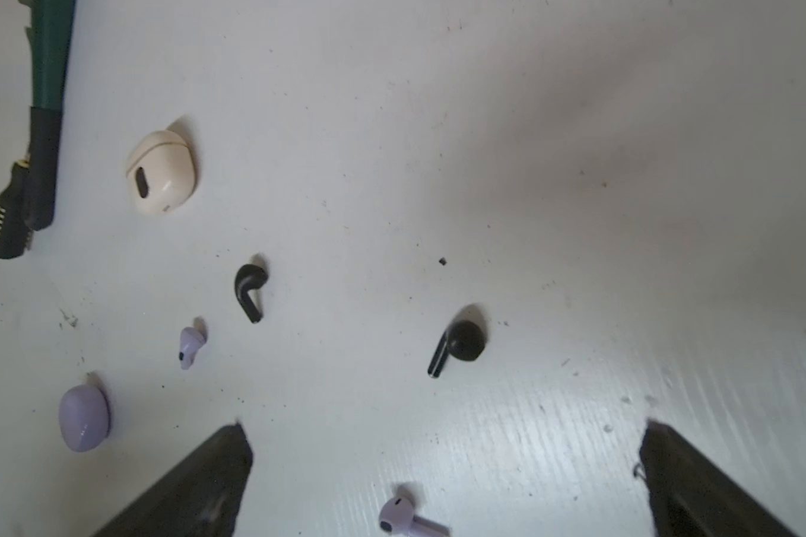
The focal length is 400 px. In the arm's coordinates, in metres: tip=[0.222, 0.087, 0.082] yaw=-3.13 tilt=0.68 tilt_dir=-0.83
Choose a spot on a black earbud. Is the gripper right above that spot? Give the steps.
Black earbud: at (456, 344)
Spot straight below the gripper: (528, 357)
Error right in the picture ~ -0.028 m
Error up in the picture ~ 0.003 m
Picture right, in the arm's axes = (cos(yaw), sin(yaw)) = (cos(-3.13), sin(-3.13)) = (-1.000, -0.012)
Picture up, in the arm's axes = (-sin(yaw), cos(yaw)) = (0.012, -1.000)
Move = error right * picture right + error up * picture up = -0.028 * (-1.000, -0.012) + 0.003 * (0.012, -1.000) = (0.028, -0.003) m
Goal = tip + move = (0.222, 0.087) + (0.028, -0.003) = (0.250, 0.084) m
Length of the move = sqrt(0.028**2 + (-0.003)**2) = 0.028 m
Lined up (within 0.02 m)? 0.028 >= 0.02, so no
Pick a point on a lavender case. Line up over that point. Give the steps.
Lavender case: at (85, 416)
Spot straight below the gripper: (528, 357)
Error right in the picture ~ -0.354 m
Error up in the picture ~ -0.089 m
Picture right, in the arm's axes = (cos(yaw), sin(yaw)) = (cos(-3.13), sin(-3.13)) = (-1.000, -0.012)
Picture up, in the arm's axes = (-sin(yaw), cos(yaw)) = (0.012, -1.000)
Move = error right * picture right + error up * picture up = -0.354 * (-1.000, -0.012) + (-0.089) * (0.012, -1.000) = (0.353, 0.093) m
Goal = tip + move = (0.222, 0.087) + (0.353, 0.093) = (0.575, 0.180) m
Length of the move = sqrt(0.353**2 + 0.093**2) = 0.365 m
Lined up before the move (within 0.02 m)? 0.365 >= 0.02, so no
